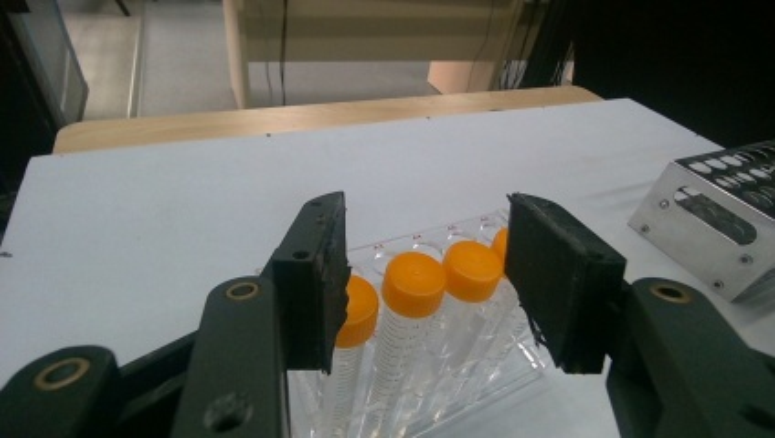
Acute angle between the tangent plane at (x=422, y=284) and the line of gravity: 88 degrees
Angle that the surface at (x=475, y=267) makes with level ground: 5 degrees
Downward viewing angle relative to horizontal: 40 degrees
